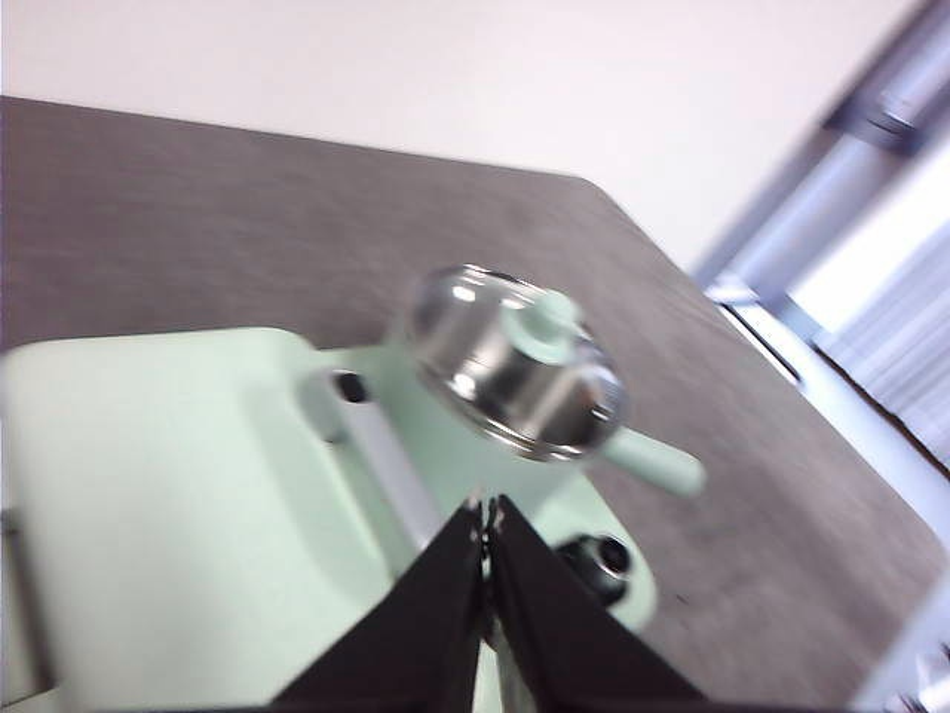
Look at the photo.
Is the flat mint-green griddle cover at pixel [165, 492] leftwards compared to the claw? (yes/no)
Yes

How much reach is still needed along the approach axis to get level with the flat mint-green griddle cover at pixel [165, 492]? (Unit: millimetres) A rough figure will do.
Roughly 163 millimetres.

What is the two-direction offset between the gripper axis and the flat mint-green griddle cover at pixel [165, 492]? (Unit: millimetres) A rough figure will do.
147 millimetres left / 95 millimetres down.

